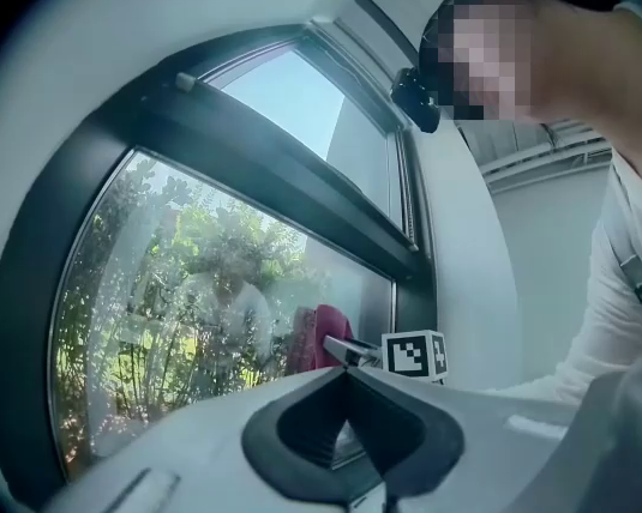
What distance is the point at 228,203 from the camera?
33.3cm

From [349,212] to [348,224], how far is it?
29 mm

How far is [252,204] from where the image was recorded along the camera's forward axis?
0.35 meters

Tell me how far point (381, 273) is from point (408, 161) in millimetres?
554

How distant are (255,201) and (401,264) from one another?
0.41 m

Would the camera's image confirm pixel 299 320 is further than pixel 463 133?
No

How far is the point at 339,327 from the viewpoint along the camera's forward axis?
31.7 centimetres

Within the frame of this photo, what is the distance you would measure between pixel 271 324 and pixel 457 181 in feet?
2.47

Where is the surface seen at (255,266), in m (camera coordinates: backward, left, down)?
(-0.351, 0.130, 0.019)

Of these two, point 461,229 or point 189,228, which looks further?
point 461,229

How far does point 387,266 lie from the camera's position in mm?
510

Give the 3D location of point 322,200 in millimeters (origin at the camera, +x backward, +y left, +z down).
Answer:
(-339, -1, -106)

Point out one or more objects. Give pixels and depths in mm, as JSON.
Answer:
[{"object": "red cloth", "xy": [321, 333], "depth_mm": 318}]

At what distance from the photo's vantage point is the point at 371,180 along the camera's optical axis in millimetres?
696

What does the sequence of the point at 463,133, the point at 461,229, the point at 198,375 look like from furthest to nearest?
the point at 463,133 → the point at 461,229 → the point at 198,375

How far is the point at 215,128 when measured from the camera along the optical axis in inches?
9.18

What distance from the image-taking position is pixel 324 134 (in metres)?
0.58

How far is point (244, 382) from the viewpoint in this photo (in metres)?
0.28
